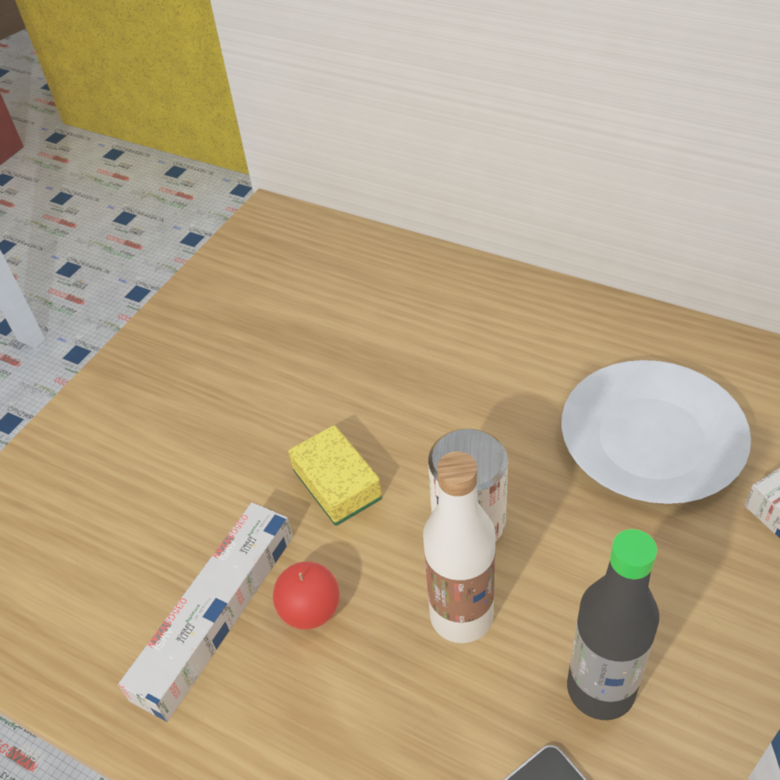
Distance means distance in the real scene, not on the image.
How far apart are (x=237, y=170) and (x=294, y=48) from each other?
1.546 metres

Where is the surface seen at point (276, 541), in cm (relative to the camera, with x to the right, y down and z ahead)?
(-11.2, 14.9, 89.9)

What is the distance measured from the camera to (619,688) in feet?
2.421

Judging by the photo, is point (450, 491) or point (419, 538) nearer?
point (450, 491)

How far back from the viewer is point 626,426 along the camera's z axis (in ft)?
3.251

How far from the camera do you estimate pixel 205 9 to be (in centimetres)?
225.6

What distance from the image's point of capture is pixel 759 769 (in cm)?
71.9

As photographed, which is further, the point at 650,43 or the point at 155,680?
the point at 650,43

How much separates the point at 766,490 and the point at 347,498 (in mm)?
408

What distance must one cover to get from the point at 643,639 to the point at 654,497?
0.253 meters

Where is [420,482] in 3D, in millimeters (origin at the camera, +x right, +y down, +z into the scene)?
(32, 98, 967)

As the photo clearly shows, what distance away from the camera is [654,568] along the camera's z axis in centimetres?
88.0

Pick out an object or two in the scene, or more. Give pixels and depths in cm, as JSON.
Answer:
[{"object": "box", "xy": [206, 612], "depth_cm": 84.1}, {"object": "sponge", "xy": [335, 475], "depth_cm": 93.5}]

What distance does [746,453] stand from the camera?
3.067 ft

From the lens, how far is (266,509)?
912mm

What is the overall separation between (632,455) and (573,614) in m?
0.197

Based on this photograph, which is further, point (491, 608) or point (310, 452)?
point (310, 452)

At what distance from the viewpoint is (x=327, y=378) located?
42.32 inches
